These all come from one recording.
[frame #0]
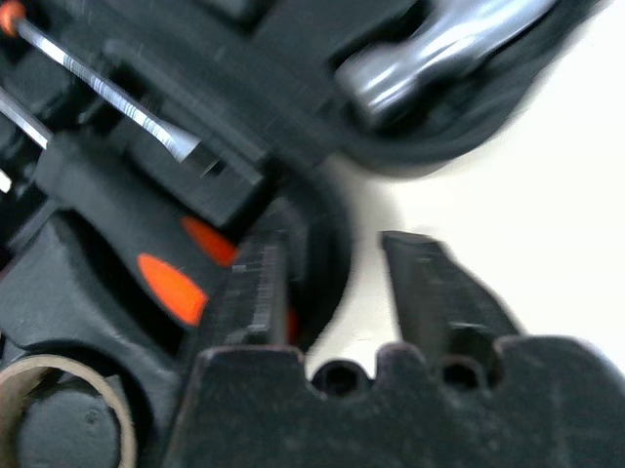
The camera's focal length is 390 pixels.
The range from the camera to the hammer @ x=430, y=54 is 0.105 m.
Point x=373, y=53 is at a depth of 0.108 m.
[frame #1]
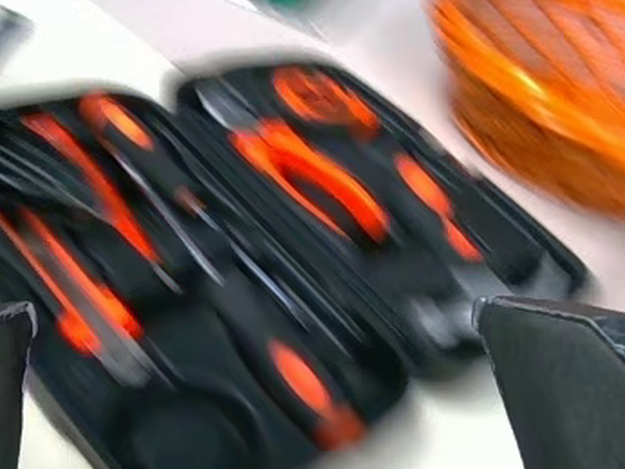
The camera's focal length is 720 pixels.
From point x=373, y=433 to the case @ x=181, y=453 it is 0.078 m.
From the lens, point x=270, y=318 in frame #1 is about 0.306 m away.
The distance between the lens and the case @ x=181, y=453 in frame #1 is 0.247 m.
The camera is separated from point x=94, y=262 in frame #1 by 0.298 m.
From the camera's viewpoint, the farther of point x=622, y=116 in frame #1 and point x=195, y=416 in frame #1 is point x=622, y=116 in frame #1.
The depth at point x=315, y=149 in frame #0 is 0.110 m.
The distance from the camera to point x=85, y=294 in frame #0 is 0.105 m.
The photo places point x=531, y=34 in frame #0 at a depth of 0.107 m.
